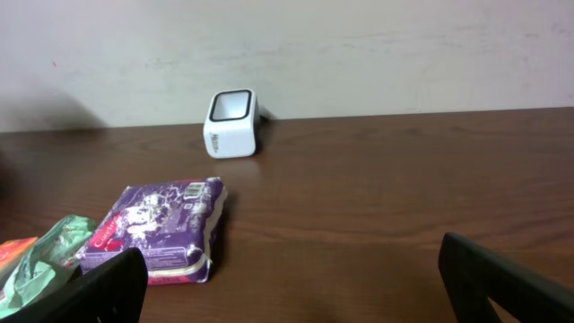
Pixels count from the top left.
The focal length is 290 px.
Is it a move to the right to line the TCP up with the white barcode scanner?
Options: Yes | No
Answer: No
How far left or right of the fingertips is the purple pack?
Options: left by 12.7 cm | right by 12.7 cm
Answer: left by 12.7 cm
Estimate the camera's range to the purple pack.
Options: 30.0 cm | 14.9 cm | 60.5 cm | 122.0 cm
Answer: 30.0 cm
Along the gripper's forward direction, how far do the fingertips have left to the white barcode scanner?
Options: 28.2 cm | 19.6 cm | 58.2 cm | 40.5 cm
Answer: 40.5 cm
